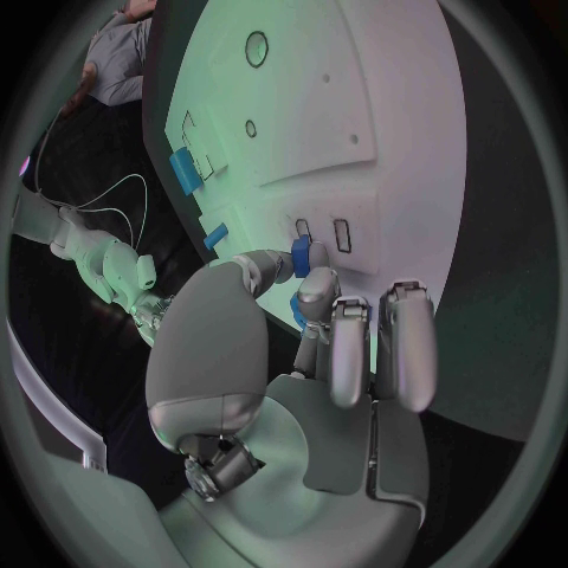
> How far into the scene is the small blue peg at pixel (x=302, y=255), counting from the camera in mm?
Approximately 132 millimetres.
> Say which is more distant from the camera: the point at (x=208, y=127) or the point at (x=340, y=223).
The point at (x=208, y=127), it's more distant.
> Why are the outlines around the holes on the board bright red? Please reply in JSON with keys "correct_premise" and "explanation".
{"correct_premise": false, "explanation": "The outlines on the board are dark, close to black, not bright red."}
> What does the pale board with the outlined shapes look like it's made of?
It looks like it is made of smooth white plastic, though that is only judging by its appearance.
> Okay, the point at (x=346, y=115) versus the point at (x=344, y=193): which one's closer to the camera?
The point at (x=346, y=115) is nearer the lens.
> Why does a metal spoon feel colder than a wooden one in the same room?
Metal conducts heat away from your hand faster than wood does, so it feels colder even at the same temperature.
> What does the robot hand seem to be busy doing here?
It seems to be handling a small blue block at an outlined rectangular slot on the board, probably to fit it in or take it out.
> How distant is the point at (x=340, y=223) from the small blue peg at pixel (x=302, y=255) in mm?
37 millimetres
